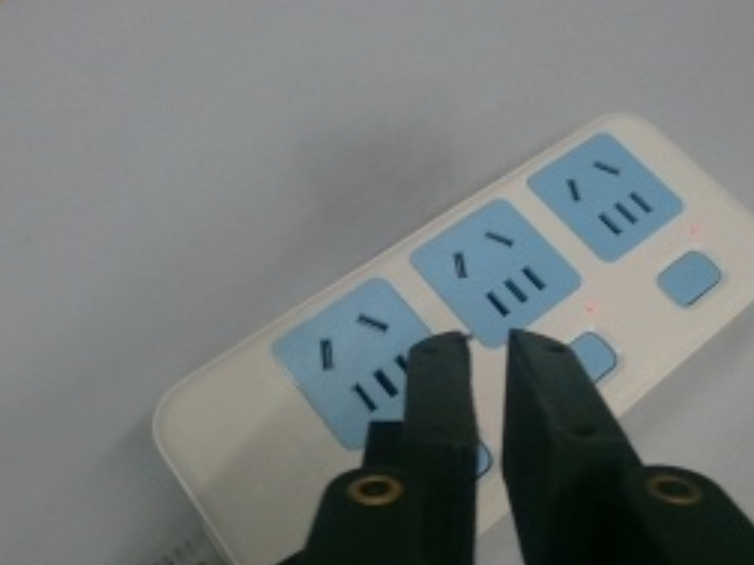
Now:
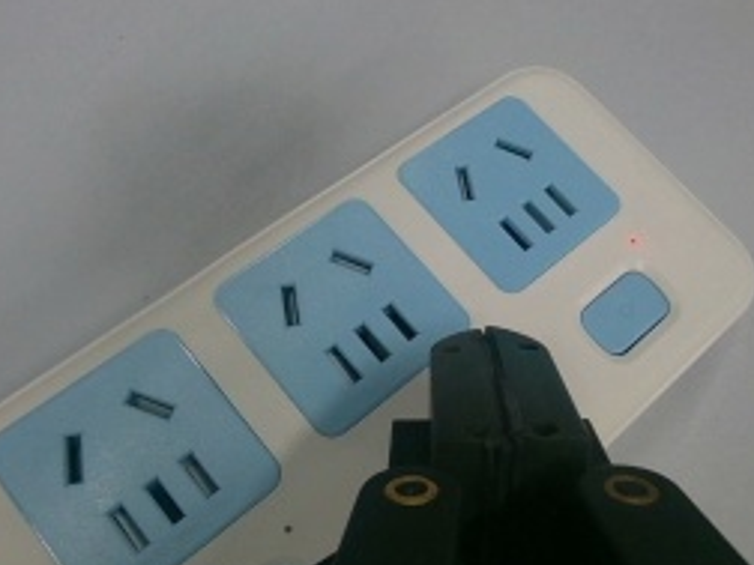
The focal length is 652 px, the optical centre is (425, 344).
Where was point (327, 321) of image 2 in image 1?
[485, 276]
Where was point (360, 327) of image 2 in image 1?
[507, 280]
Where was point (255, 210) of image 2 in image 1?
[412, 214]
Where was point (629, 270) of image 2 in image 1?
[691, 250]
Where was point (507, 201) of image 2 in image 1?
[603, 202]
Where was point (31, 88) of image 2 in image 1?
[253, 128]
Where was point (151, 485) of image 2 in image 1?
[376, 373]
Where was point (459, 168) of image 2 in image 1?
[568, 180]
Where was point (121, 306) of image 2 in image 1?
[322, 277]
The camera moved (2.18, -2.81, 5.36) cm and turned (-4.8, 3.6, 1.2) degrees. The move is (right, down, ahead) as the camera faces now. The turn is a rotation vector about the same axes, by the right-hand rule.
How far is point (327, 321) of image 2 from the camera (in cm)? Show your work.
In image 1: (485, 276)
Lens distortion: small
Without the rotation = (485, 276) rotated by (4.8, -3.6, -1.2) degrees = (442, 220)
Shift in x = 442 − 327 = 115 px
Pixels from centre = 442 − 425 = 17 px
Depth = (focal length × move right − pixels from centre × move ahead) ÷ shift = (652 × 2.18 − 17 × 5.36) ÷ 115 = (1421.36 − 91.12) ÷ 115 = 1330.24 ÷ 115 = 11.6 cm
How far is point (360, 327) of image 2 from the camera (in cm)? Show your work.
In image 1: (507, 280)
Lens distortion: small
Without the rotation = (507, 280) rotated by (4.8, -3.6, -1.2) degrees = (464, 223)
Shift in x = 464 − 360 = 104 px
Pixels from centre = 464 − 425 = 39 px
Depth = (focal length × move right − pixels from centre × move ahead) ÷ shift = (652 × 2.18 − 39 × 5.36) ÷ 104 = (1421.36 − 209.04) ÷ 104 = 1212.32 ÷ 104 = 11.7 cm
